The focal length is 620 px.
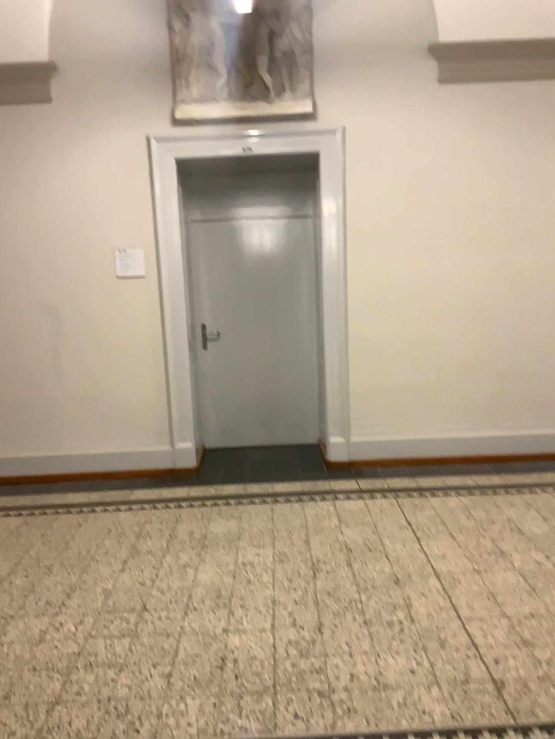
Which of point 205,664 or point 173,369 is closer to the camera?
point 205,664

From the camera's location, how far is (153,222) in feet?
14.6

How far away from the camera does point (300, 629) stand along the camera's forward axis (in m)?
2.62

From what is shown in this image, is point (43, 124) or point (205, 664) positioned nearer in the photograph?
point (205, 664)

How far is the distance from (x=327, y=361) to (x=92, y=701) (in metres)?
2.88

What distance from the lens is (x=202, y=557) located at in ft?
11.0

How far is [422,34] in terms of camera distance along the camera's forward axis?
4.28 m

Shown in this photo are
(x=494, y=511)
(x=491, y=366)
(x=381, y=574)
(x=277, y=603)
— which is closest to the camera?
(x=277, y=603)

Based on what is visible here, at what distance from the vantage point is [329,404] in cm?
464

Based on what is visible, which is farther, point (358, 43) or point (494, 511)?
point (358, 43)

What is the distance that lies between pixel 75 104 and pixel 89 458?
2591mm

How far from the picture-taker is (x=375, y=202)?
14.7 ft

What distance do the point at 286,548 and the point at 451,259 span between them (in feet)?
8.03

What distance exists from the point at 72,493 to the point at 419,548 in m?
2.47

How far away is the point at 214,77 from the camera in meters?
4.26

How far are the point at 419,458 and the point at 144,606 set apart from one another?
256cm

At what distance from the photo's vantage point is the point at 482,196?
4.48 m

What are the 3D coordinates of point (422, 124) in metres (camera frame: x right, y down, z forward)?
(1.04, -1.70, 4.41)

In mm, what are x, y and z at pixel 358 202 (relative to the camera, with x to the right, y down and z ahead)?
(598, -1161, 4488)

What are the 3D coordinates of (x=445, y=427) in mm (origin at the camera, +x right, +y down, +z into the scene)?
(1291, 504, 4711)

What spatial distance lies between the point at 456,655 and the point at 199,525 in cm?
182

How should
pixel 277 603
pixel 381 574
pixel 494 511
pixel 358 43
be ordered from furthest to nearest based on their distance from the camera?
pixel 358 43, pixel 494 511, pixel 381 574, pixel 277 603

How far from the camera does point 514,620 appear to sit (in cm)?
264
